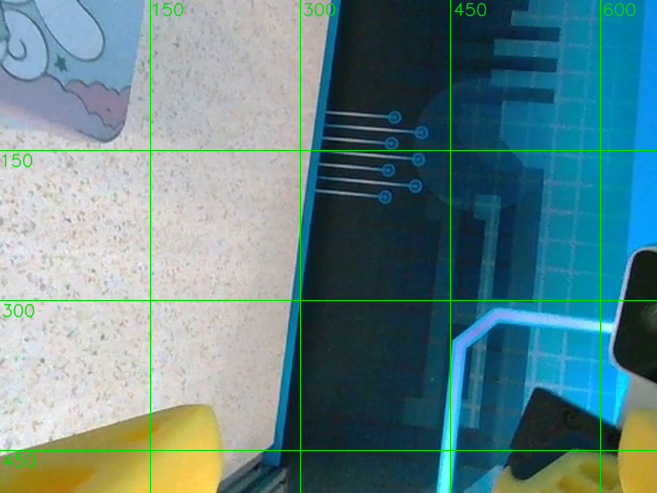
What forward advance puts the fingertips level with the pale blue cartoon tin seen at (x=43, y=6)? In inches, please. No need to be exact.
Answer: 5 inches
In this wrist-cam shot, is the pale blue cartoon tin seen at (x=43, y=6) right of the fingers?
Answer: No
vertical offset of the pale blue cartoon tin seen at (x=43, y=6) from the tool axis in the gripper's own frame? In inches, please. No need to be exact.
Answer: Up 2 inches
